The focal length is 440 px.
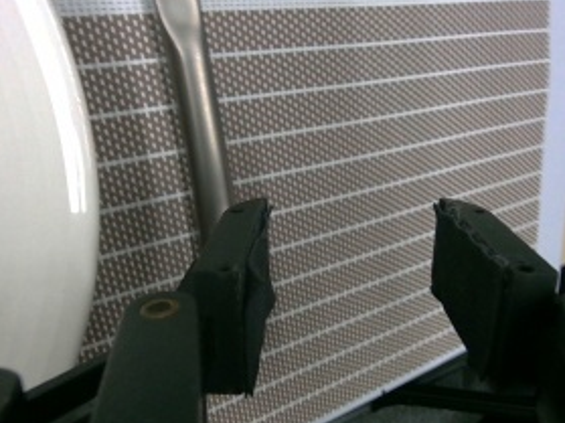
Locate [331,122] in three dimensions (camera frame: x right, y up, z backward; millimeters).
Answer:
(17, 30, -148)

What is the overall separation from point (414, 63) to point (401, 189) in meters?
0.047

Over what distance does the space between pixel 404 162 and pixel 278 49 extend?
6.4 centimetres

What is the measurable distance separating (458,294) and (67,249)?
7.8cm

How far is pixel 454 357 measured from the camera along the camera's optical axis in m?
0.209

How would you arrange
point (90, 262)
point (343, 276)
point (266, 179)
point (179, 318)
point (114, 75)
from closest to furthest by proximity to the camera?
point (179, 318), point (90, 262), point (114, 75), point (266, 179), point (343, 276)

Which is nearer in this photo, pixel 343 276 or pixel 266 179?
pixel 266 179

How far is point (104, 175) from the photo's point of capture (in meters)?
0.122

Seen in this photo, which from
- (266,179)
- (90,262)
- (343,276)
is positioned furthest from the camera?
(343,276)

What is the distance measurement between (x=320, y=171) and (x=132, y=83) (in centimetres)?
6.4

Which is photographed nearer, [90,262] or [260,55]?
[90,262]

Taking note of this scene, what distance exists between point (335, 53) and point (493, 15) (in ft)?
0.249

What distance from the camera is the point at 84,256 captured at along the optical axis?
9.2cm

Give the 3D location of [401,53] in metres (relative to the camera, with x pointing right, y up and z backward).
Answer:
(0.043, 0.057, -0.154)

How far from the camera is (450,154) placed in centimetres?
17.4

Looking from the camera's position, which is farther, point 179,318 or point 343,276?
point 343,276

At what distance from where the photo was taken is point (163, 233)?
132 mm

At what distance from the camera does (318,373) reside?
6.73 inches

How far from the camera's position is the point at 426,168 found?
0.170 meters

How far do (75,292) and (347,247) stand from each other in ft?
0.315

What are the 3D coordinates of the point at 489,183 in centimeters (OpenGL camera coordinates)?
(9.1, 1.3, -18.8)

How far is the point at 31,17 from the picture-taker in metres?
0.080

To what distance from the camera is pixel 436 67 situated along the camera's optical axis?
0.530 feet
